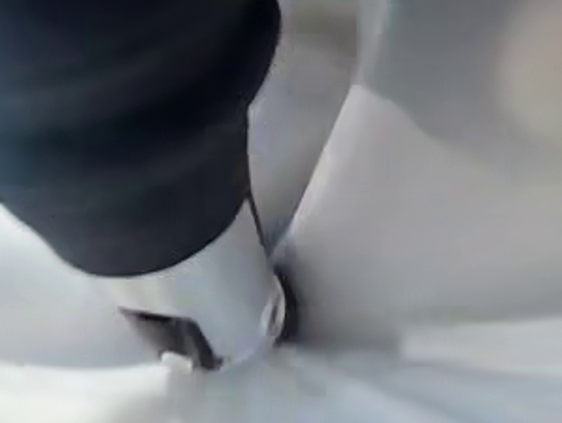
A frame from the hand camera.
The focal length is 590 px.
> What distance separates the surface at 33,4 from the camera, in centimetres?
About 6.4 centimeters.
> Check whether the distance from the camera to the surface at 4,99 exceeds 10 centimeters. (Y/N)
N.
> Estimate how far from the lens the surface at 136,95 is. In centimetres, please.
About 7.7 centimeters.
> What is the true 3D distance from the surface at 264,31 to the surface at 4,99, in centimetres?
About 3.5 centimeters.
> The surface at 8,204 is how far from the camera, in centimetres?
About 8.5 centimeters.
